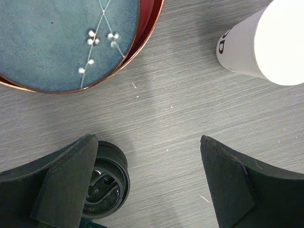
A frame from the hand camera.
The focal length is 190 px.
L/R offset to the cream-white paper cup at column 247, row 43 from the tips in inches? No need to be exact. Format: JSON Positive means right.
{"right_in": 4}
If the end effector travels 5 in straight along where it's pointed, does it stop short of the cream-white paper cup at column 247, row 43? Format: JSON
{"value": false}
